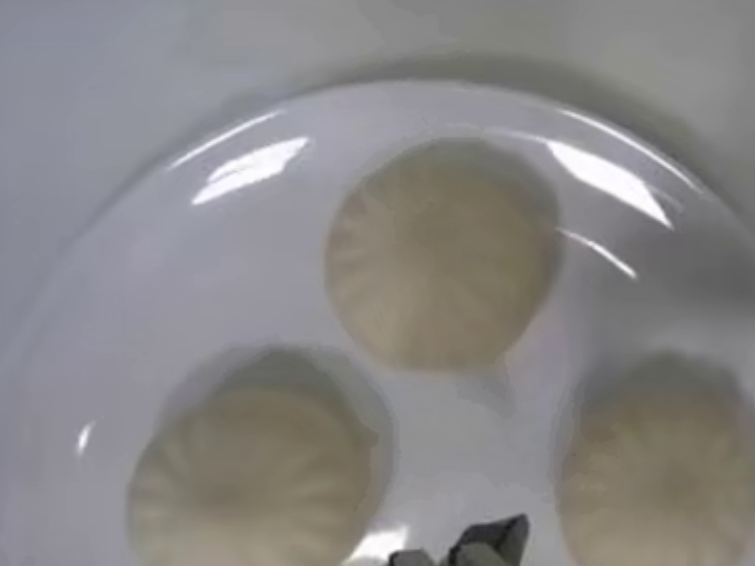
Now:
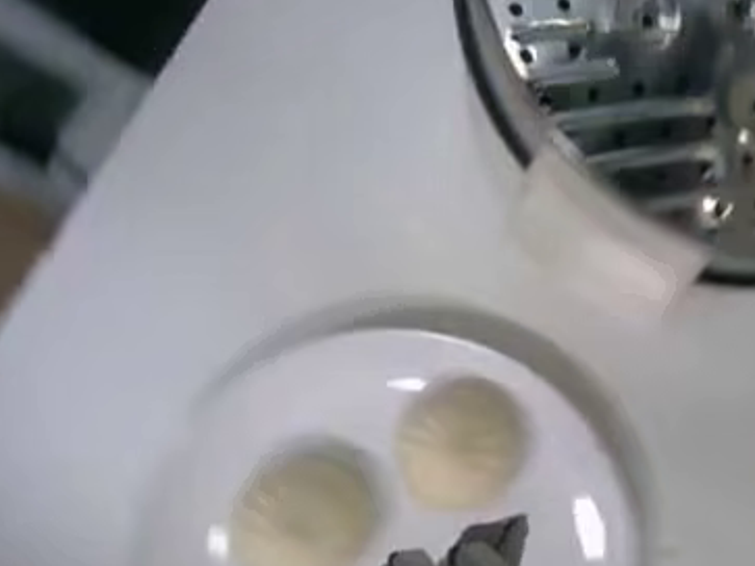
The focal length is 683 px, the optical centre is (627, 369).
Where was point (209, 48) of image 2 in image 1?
out of view
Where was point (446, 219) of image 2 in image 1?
out of view
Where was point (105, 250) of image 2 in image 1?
out of view
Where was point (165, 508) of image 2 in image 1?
out of view
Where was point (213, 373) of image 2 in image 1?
out of view
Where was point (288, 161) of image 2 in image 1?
out of view
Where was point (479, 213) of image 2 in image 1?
out of view
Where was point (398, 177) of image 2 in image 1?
out of view
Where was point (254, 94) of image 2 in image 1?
out of view
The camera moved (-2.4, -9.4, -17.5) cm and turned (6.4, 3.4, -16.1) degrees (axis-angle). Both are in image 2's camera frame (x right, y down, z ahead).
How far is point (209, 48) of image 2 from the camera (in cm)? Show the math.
Match in image 1: out of view, so can't triangulate
Estimated depth ≈ 41.2 cm
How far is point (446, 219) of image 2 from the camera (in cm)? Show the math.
Match in image 1: out of view, so can't triangulate
Estimated depth ≈ 42.8 cm
